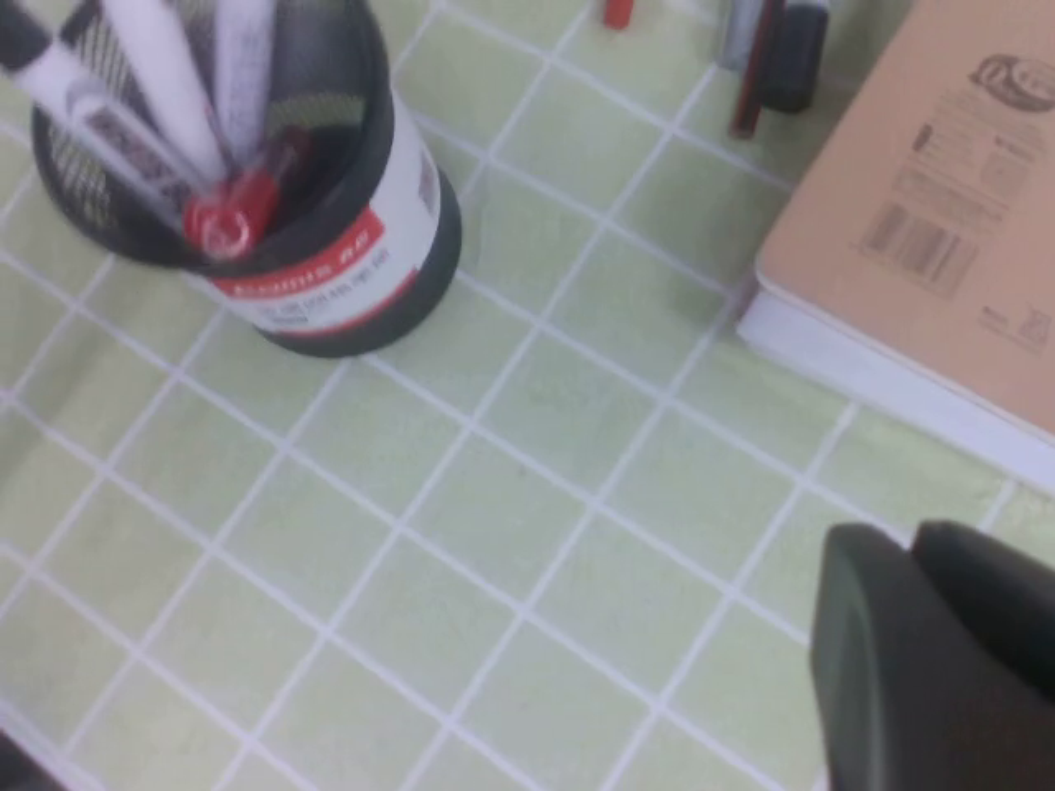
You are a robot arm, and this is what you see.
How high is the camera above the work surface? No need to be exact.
12 inches
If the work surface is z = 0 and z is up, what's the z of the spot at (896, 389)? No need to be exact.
1 inch
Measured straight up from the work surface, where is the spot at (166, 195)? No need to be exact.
3 inches
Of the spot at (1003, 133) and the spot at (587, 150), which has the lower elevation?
the spot at (587, 150)
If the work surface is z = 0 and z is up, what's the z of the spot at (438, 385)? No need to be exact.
0 inches
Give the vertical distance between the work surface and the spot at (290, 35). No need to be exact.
3 inches
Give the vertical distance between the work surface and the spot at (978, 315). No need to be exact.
1 inch
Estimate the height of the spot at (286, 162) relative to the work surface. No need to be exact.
3 inches
